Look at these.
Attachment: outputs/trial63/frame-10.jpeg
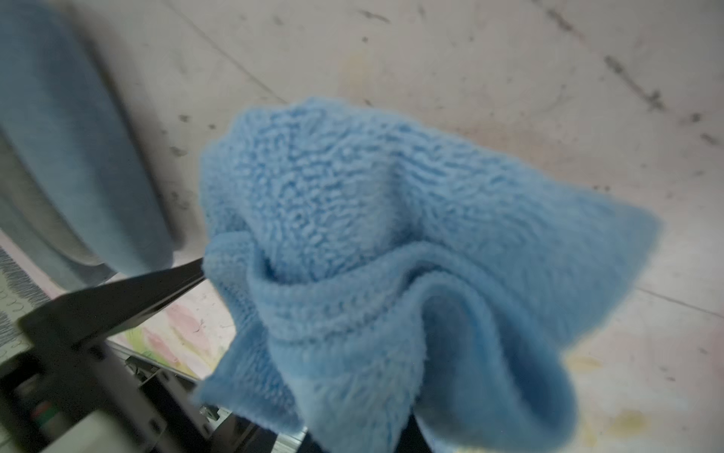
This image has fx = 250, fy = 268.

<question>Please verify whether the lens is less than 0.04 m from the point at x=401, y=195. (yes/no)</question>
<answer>no</answer>
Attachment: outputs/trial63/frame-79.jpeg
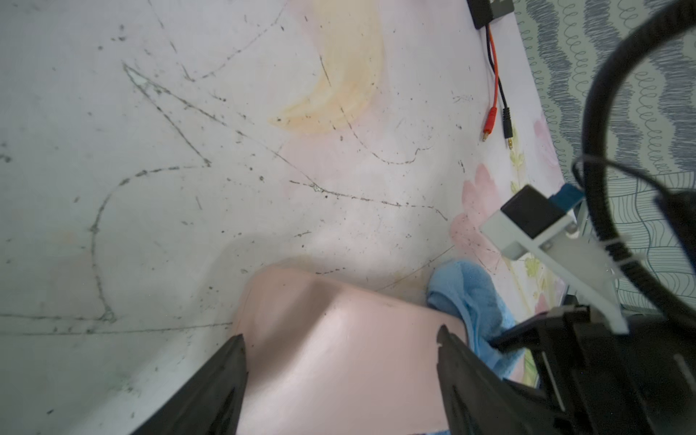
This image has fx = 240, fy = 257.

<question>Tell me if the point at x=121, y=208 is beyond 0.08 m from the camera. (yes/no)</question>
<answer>yes</answer>
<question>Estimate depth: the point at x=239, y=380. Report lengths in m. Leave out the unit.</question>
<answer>0.085</answer>
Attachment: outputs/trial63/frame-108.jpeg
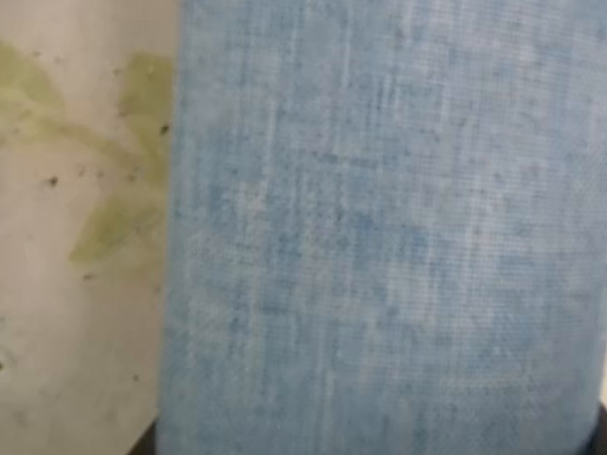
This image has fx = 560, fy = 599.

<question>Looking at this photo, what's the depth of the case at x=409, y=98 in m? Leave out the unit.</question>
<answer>0.060</answer>
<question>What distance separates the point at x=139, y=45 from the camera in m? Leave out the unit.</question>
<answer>0.095</answer>
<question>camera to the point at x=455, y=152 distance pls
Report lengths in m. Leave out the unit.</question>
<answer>0.061</answer>
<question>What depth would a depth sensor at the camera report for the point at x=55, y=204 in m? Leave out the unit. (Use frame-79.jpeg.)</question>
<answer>0.091</answer>
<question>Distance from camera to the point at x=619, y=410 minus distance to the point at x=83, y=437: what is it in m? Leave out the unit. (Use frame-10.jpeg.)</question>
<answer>0.024</answer>
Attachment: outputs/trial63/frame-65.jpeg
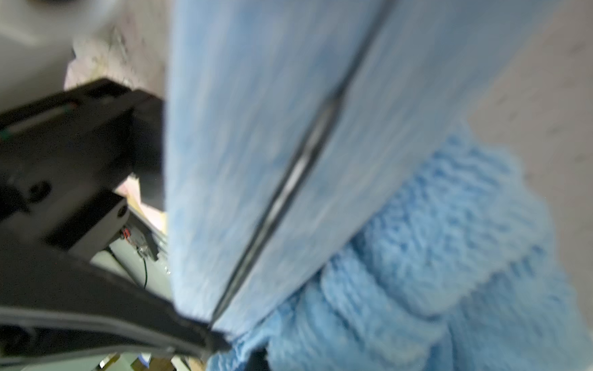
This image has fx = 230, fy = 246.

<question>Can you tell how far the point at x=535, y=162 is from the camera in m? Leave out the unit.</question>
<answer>0.061</answer>
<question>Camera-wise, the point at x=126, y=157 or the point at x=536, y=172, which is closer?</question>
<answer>point at x=536, y=172</answer>
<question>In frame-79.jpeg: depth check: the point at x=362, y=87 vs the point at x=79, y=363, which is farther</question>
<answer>point at x=362, y=87</answer>
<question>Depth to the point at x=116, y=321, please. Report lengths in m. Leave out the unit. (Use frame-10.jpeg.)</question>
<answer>0.115</answer>
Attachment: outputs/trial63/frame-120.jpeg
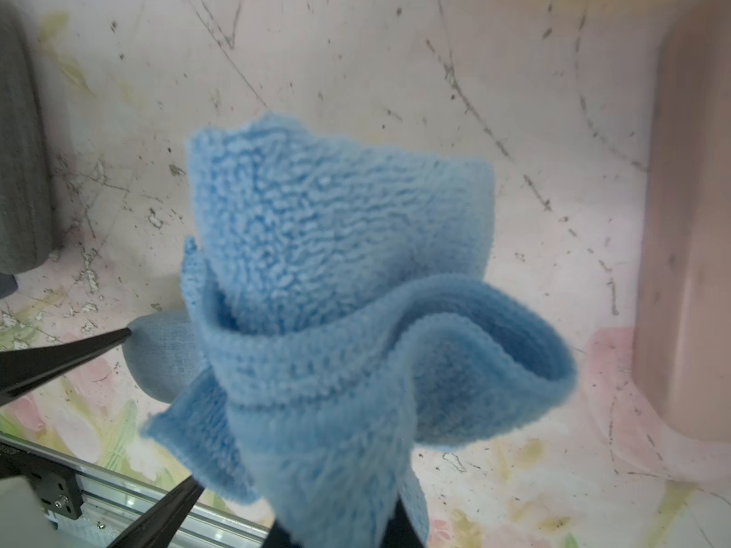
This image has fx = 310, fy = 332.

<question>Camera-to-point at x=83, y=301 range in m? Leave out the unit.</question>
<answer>0.230</answer>
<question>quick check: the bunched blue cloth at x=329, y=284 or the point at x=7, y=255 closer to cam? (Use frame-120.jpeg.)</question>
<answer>bunched blue cloth at x=329, y=284</answer>
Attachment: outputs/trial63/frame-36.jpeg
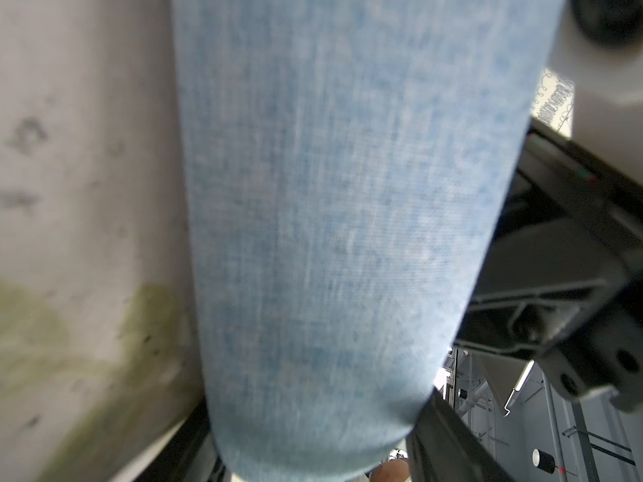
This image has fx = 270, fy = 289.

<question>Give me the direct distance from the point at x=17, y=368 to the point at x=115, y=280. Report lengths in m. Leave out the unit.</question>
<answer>0.016</answer>
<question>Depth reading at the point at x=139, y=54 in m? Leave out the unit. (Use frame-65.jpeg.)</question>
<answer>0.131</answer>
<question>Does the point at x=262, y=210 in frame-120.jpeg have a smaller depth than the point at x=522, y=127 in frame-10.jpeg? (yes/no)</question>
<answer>yes</answer>
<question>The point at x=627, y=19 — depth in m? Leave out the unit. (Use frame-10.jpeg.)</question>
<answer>0.064</answer>
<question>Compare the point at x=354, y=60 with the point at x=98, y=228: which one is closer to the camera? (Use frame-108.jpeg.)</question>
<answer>point at x=354, y=60</answer>
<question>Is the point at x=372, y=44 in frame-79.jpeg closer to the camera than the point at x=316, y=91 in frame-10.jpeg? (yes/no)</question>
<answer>no</answer>
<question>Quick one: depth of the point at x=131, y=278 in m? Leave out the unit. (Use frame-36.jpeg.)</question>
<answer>0.051</answer>
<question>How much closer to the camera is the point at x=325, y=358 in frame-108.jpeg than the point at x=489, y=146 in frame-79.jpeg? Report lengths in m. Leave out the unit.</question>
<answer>0.207</answer>
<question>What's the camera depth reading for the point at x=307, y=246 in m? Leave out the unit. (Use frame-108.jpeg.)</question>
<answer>0.064</answer>
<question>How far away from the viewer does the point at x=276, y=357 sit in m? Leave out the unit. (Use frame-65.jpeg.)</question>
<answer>0.065</answer>
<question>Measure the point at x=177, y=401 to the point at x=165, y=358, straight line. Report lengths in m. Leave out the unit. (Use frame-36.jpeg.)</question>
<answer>0.017</answer>
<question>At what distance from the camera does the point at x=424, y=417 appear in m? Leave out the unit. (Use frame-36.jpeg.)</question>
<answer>0.086</answer>
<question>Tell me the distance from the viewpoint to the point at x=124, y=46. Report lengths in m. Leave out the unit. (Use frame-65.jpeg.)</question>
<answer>0.135</answer>
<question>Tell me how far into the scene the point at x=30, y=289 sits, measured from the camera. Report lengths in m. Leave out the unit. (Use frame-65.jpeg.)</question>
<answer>0.063</answer>
